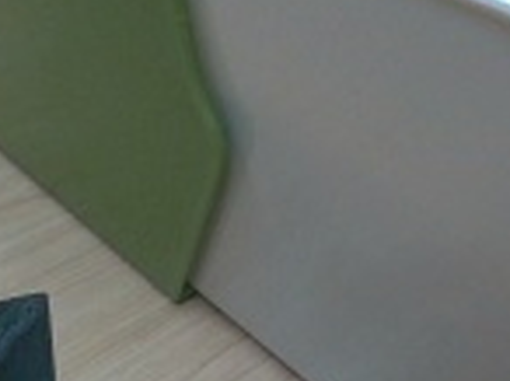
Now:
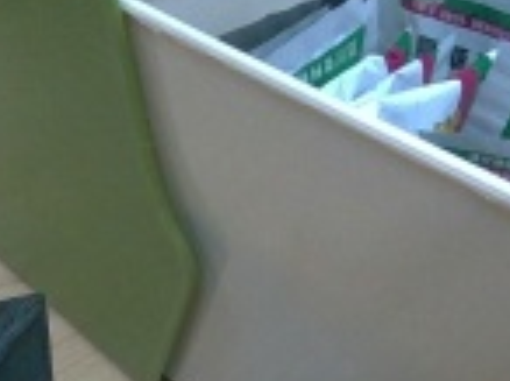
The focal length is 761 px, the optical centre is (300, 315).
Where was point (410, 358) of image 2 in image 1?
[436, 223]
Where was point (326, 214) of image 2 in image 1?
[359, 73]
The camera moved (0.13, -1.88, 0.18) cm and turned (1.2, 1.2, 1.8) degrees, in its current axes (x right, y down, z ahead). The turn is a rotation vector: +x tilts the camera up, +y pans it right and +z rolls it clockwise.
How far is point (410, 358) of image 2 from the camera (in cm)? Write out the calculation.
In image 1: (436, 223)
Lens distortion: small
Corrected for the turn = (436, 223) rotated by (-1.2, -1.2, -1.8) degrees = (417, 235)
Shift in y = 235 - 358 = -123 px
Pixels from centre = 235 - 315 = -80 px
Depth = (focal length * move down - pixels from centre * move ahead) / shift = (761 * (-1.88) - (-80) * 0.18) / (-123) = (-1430.68 - (-14.4)) / (-123) = -1416.28 / (-123) = 11.5 cm
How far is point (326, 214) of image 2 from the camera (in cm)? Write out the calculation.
In image 1: (359, 73)
Lens distortion: small
Corrected for the turn = (359, 73) rotated by (-1.2, -1.2, -1.8) degrees = (335, 89)
Shift in y = 89 - 214 = -125 px
Pixels from centre = 89 - 315 = -226 px
Depth = (focal length * move down - pixels from centre * move ahead) / shift = (761 * (-1.88) - (-226) * 0.18) / (-125) = (-1430.68 - (-40.68)) / (-125) = -1390 / (-125) = 11.1 cm
